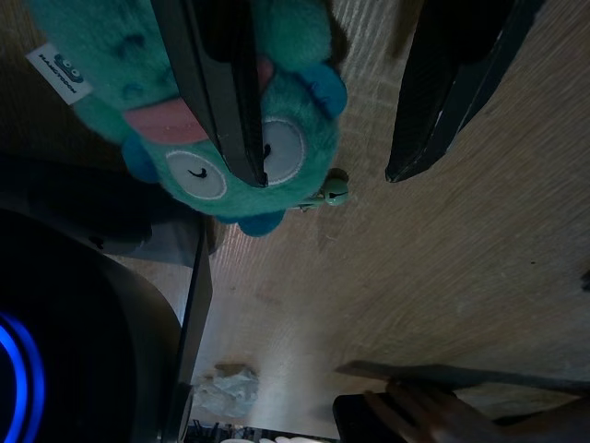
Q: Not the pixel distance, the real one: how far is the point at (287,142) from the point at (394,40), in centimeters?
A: 5.0 cm
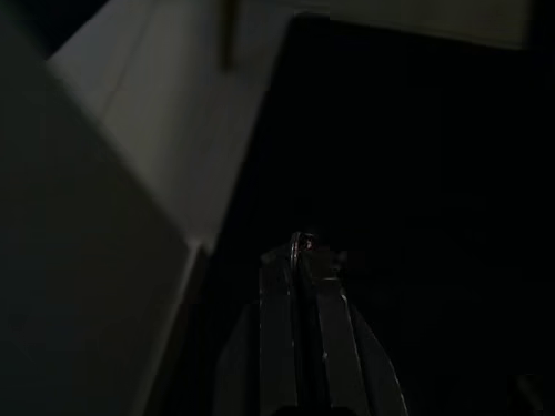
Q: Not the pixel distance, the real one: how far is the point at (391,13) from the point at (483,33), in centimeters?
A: 18.2 cm
